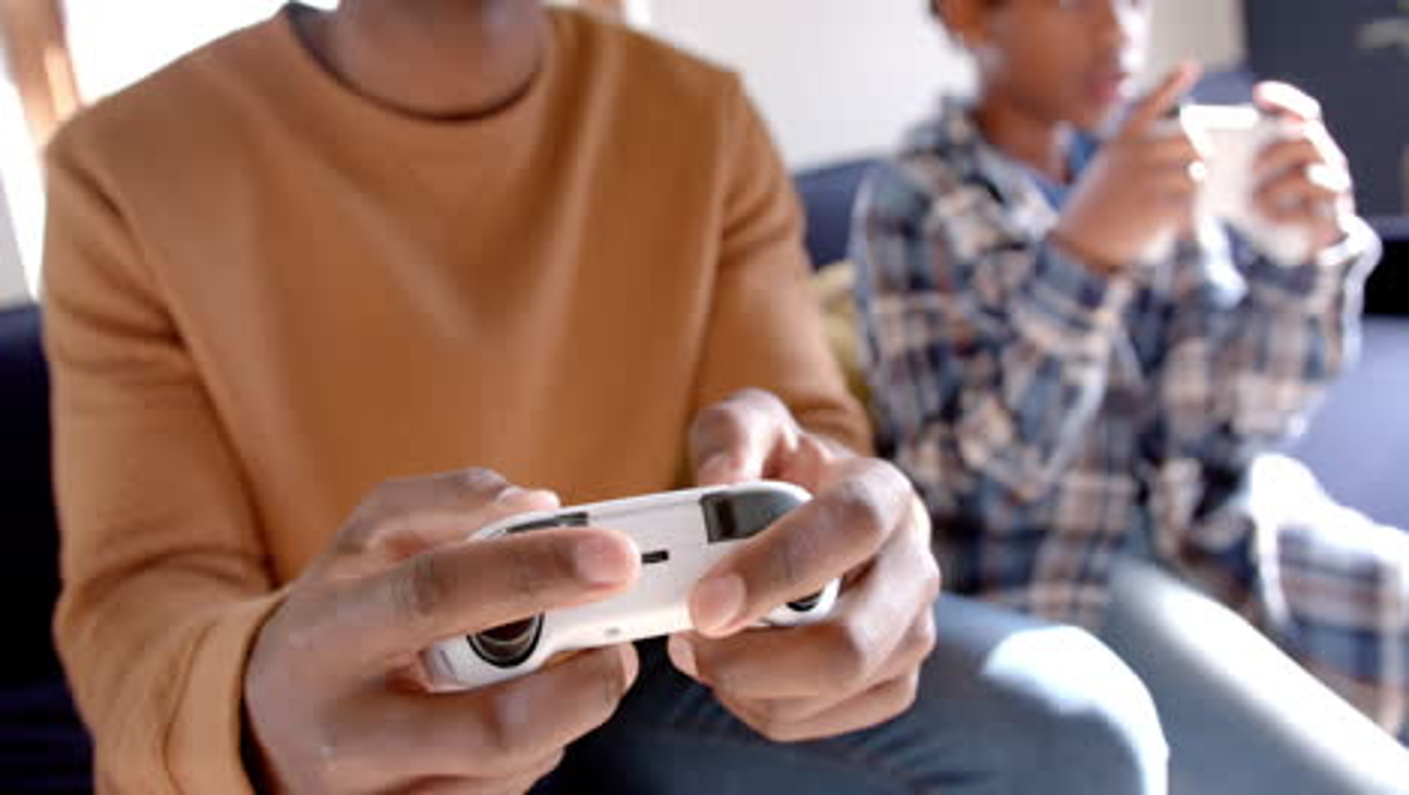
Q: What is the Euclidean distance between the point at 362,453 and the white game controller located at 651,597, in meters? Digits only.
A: 0.282
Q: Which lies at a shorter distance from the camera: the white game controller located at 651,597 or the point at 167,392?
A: white game controller located at 651,597
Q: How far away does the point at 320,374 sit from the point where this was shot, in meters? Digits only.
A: 0.741
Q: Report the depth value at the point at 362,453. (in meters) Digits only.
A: 0.748
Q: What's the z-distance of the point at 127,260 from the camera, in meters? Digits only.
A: 0.695
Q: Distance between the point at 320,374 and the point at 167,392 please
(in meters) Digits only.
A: 0.075
